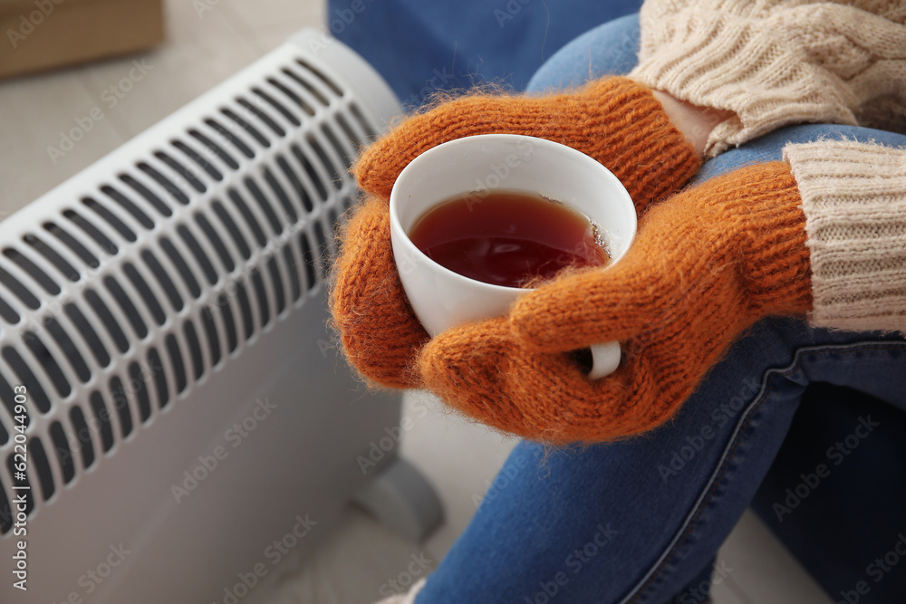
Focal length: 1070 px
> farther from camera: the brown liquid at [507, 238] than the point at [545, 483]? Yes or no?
no
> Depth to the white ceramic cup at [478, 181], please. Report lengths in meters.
0.487 m
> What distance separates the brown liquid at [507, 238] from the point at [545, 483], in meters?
0.156 m
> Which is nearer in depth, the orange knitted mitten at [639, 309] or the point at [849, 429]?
the orange knitted mitten at [639, 309]
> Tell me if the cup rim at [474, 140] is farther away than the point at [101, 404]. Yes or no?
no
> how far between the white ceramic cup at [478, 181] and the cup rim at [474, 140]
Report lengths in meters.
0.023 m
